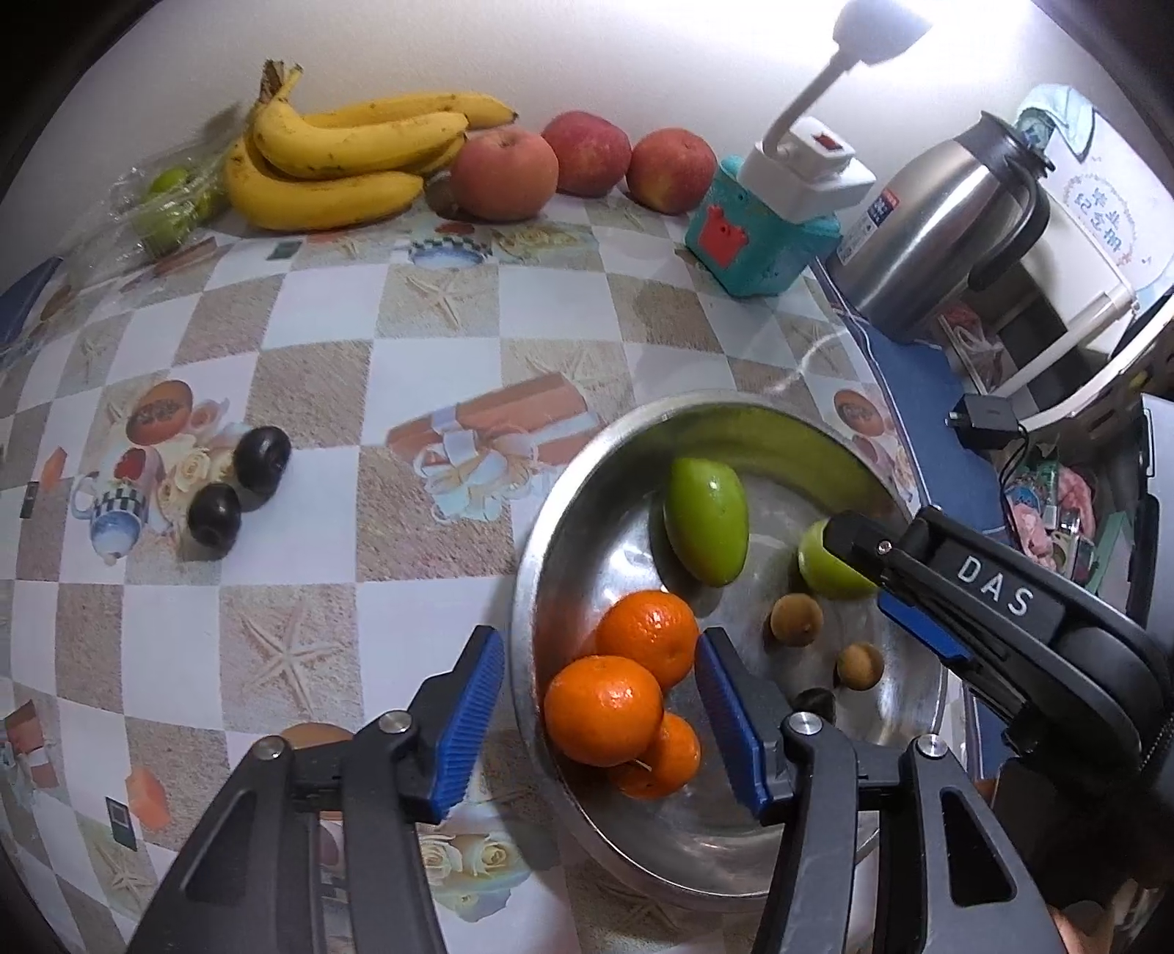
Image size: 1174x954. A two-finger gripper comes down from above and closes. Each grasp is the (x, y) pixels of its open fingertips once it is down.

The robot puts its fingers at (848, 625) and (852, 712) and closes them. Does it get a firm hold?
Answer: Yes

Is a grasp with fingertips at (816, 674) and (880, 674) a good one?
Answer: Yes

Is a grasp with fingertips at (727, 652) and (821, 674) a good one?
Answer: No

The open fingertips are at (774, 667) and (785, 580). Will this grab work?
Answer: Yes

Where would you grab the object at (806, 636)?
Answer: [[773, 575], [792, 671]]

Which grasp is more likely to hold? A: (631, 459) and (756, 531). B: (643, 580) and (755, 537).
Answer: B

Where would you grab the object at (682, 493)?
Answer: [[619, 549], [755, 514]]

